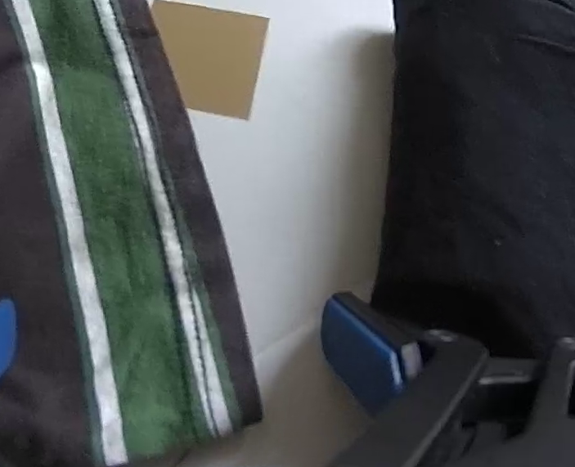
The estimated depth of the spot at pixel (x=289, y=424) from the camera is 15.9 cm.
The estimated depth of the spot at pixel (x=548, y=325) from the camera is 13.9 cm.
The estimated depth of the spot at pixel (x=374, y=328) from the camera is 11.6 cm.
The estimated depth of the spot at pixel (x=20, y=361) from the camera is 16.0 cm.
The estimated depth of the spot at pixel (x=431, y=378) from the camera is 8.8 cm.
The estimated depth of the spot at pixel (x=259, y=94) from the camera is 19.3 cm.
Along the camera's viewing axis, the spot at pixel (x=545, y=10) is 16.5 cm out.
